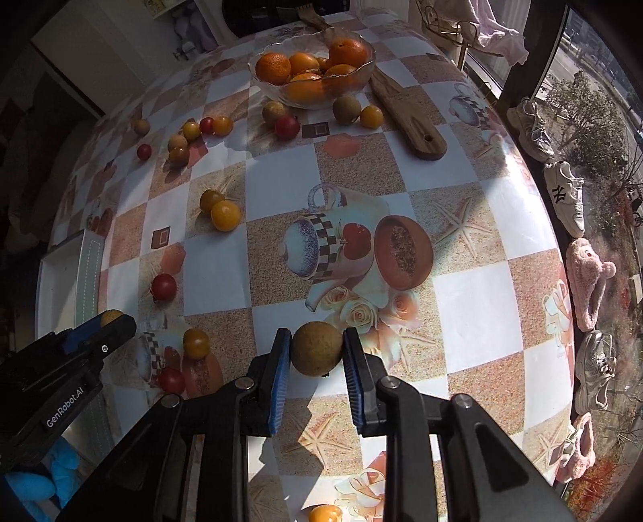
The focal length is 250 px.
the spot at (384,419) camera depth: 6 cm
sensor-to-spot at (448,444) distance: 5 cm
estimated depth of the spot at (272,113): 19 cm
